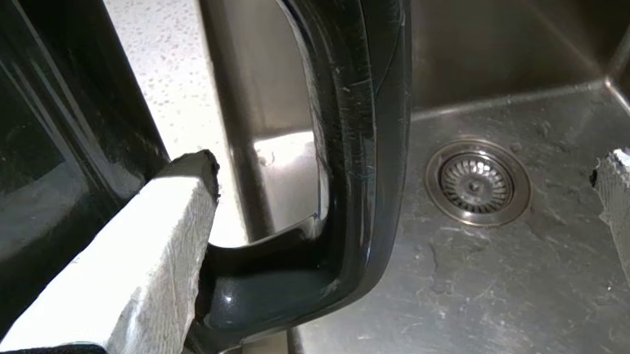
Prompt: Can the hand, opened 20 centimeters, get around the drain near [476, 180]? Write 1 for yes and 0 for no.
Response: 1

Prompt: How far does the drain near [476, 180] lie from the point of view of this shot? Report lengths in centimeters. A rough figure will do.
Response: around 60 centimeters

